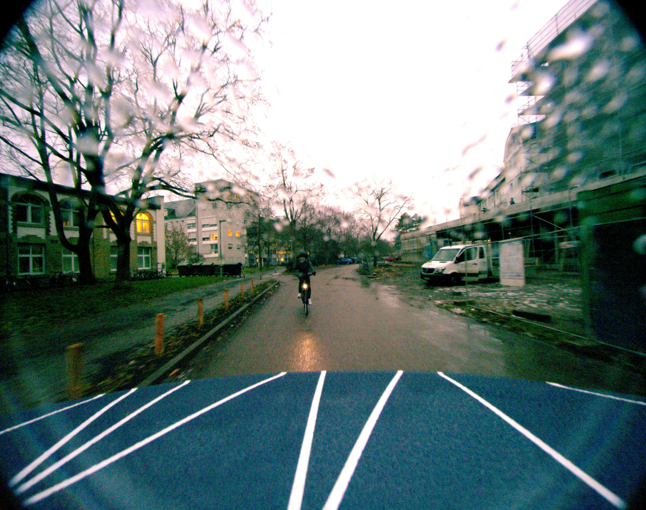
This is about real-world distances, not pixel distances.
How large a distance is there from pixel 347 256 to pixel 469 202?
149 feet

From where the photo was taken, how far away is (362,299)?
9507 millimetres

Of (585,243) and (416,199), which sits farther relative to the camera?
(416,199)

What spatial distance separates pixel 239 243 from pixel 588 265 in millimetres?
56991

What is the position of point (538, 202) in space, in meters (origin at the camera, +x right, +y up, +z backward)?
(17.47, 4.45, -18.46)

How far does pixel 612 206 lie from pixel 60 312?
46.9 ft

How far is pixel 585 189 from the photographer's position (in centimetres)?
1541

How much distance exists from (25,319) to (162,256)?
65.4ft

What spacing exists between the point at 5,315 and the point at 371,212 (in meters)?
24.8

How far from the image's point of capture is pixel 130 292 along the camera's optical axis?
33.7 feet

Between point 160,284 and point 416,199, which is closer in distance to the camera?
point 160,284

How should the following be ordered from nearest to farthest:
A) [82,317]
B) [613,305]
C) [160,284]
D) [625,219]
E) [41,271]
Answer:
1. [613,305]
2. [625,219]
3. [82,317]
4. [160,284]
5. [41,271]

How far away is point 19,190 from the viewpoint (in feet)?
51.3

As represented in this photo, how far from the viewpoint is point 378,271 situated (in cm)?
2319

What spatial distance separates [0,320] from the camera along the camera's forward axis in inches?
250

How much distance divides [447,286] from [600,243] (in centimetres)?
996

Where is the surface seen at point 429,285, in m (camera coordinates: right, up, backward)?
(6.21, -1.66, -13.39)

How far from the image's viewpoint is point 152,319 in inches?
244

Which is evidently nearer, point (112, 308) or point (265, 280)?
point (112, 308)

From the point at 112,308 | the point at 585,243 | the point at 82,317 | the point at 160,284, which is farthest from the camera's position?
the point at 160,284

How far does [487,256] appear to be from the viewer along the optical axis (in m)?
5.98

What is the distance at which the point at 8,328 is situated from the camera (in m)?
5.61

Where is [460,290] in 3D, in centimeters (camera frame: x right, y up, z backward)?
(677, -165, -1125)
